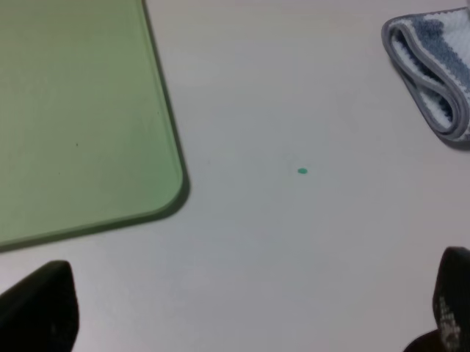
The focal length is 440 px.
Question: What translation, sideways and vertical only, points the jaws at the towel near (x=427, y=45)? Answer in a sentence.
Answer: You'd go 0.18 m to the right and 0.02 m up.

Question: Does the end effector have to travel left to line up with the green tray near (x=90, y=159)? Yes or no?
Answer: Yes.

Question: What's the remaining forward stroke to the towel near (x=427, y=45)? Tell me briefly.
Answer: 0.35 m more.

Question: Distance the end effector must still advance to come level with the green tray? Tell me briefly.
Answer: Estimated 0.26 m.

